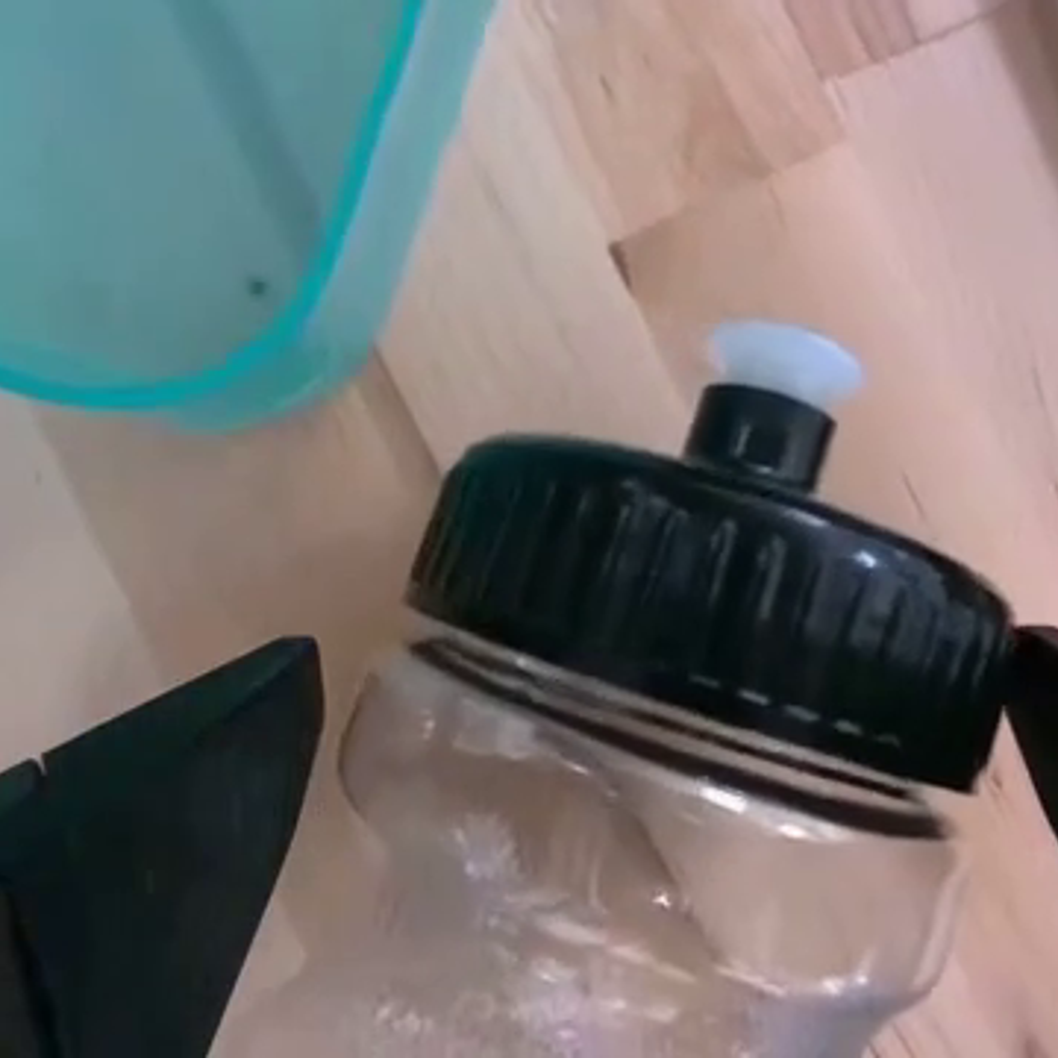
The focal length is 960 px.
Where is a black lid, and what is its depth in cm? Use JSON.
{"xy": [665, 571], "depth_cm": 9.1}
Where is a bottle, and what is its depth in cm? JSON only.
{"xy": [671, 736], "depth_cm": 9.3}
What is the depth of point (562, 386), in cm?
14.8
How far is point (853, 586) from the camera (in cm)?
9.1
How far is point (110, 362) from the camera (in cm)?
14.1
